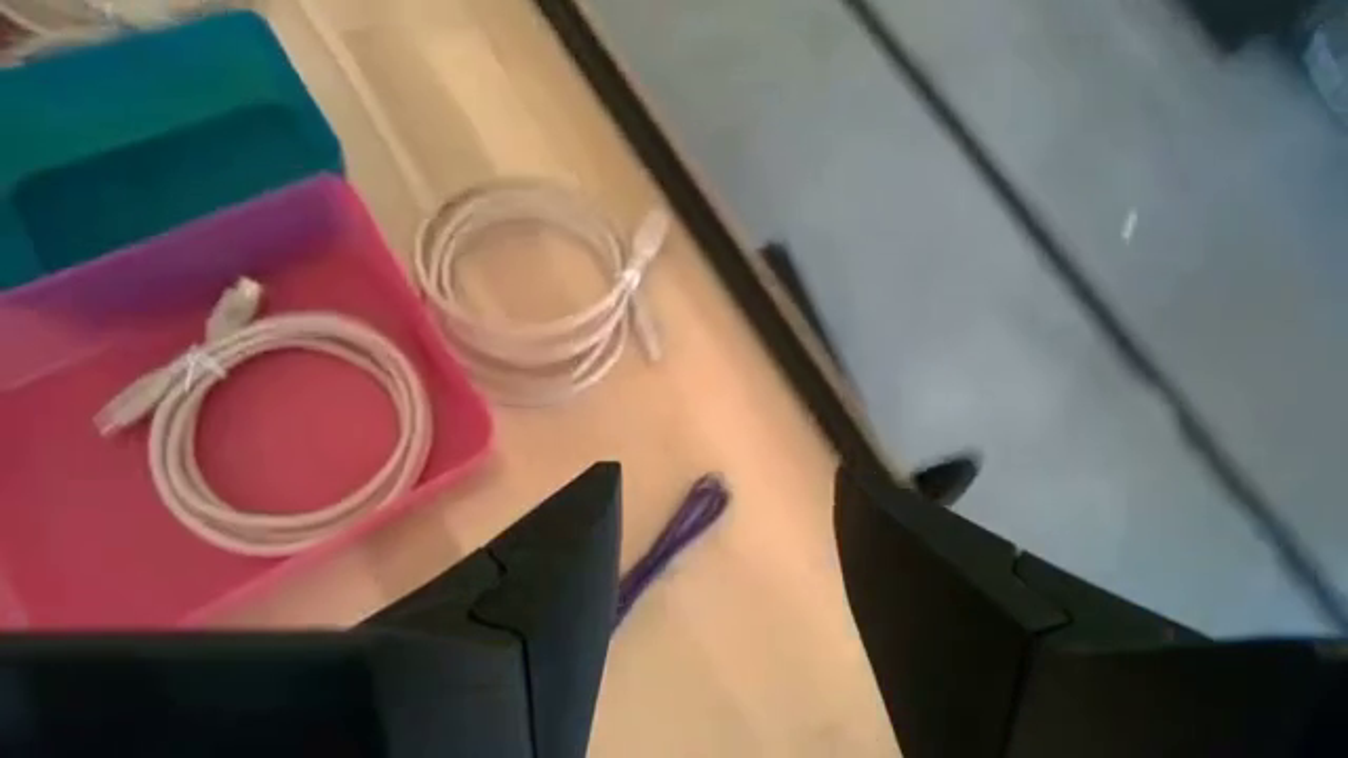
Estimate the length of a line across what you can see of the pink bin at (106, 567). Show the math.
Actual size ≈ 19.2 cm
Edge pixels: (140, 245), (268, 583)
Apparent size = √((268 − 140)² + (583 − 245)²) = 361 px
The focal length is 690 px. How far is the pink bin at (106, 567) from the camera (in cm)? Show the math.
Distance = focal length × actual size ÷ apparent size = 690 × 19.2 ÷ 361 = 36.7 cm
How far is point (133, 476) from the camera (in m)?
0.374
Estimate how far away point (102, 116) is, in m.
0.427
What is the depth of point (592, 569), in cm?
8.1
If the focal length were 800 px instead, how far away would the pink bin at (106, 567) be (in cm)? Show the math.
Distance = focal length × actual size ÷ apparent size = 800 × 19.2 ÷ 361 = 42.5 cm
